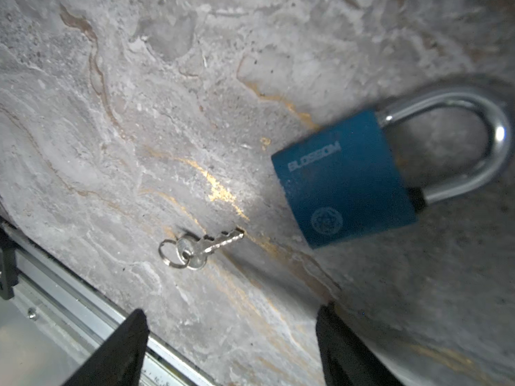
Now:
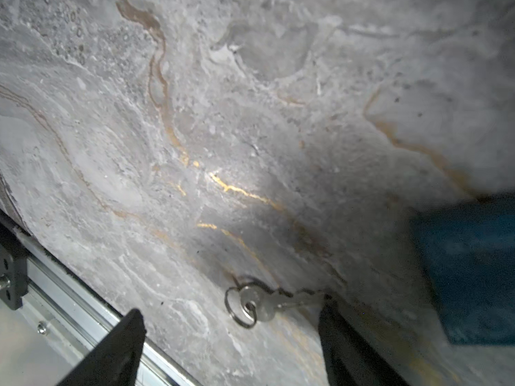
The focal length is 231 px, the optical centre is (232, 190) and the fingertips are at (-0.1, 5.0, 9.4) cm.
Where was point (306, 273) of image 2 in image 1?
[221, 218]
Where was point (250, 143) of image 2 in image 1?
[167, 113]
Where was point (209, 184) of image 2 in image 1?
[143, 154]
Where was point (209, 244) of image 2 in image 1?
[150, 207]
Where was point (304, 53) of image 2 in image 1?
[191, 35]
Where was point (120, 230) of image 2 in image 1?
[84, 208]
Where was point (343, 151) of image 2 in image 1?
[229, 109]
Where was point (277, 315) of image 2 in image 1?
[208, 260]
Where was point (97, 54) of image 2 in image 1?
[50, 57]
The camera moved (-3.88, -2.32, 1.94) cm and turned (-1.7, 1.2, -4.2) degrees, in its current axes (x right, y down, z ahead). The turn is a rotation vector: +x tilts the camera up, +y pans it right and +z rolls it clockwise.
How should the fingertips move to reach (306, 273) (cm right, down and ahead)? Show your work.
Same point in image 1: (221, 218)
Lens distortion: small
Corrected for the turn = (221, 218) rotated by (1.7, -1.2, 4.2) degrees = (214, 210)
Shift in x = 214 − 306 = -92 px
Pixels from centre = 214 − 232 = -18 px
Depth = (focal length × move right − pixels from centre × move ahead) ÷ shift = (231 × (-3.88) − (-18) × 1.94) ÷ (-92) = (-896.28 − (-34.92)) ÷ (-92) = -861.36 ÷ (-92) = 9.4 cm
Right of the camera ≈ 3.0 cm
Down from the camera ≈ 3.2 cm
Offset = (right, down, depth) − fingertips = (3.0, 3.2, 9.4) − (-0.1, 5.0, 9.4) = (3.1, -1.8, 0.0) cm
Between the fingers? maybe
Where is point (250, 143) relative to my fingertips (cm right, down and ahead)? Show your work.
Same point in image 1: (167, 113)
Lens distortion: small
Corrected for the turn = (167, 113) rotated by (1.7, -1.2, 4.2) degrees = (167, 100)
Shift in x = 167 − 250 = -83 px
Pixels from centre = 167 − 232 = -65 px
Depth = (focal length × move right − pixels from centre × move ahead) ÷ shift = (231 × (-3.88) − (-65) × 1.94) ÷ (-83) = (-896.28 − (-126.1)) ÷ (-83) = -770.18 ÷ (-83) = 9.3 cm
Right of the camera = (x − centre x) × depth ÷ focal length = (250 − 232) × 9.3 ÷ 231 = 0.7 cm
Down from the camera = (y − centre y) × depth ÷ focal length = (143 − 190) × 9.3 ÷ 231 = -1.9 cm
Offset = (right, down, depth) − fingertips = (0.7, -1.9, 9.3) − (-0.1, 5.0, 9.4) = (0.8, -6.9, -0.1) cm
Between the fingers? no
